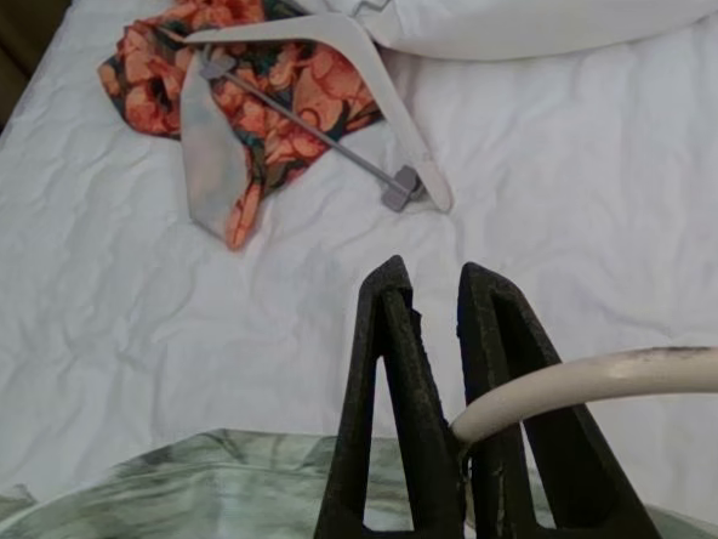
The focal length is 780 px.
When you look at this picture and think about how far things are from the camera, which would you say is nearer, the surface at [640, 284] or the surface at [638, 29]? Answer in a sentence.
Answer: The surface at [640, 284] is closer.
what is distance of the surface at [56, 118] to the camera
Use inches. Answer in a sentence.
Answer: Its depth is about 42.6 inches.
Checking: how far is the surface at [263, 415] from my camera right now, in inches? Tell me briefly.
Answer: Roughly 30.1 inches from the viewpoint.
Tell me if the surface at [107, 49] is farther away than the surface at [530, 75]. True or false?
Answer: true
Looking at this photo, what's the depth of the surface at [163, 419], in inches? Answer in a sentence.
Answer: The surface at [163, 419] sits about 31.3 inches away.
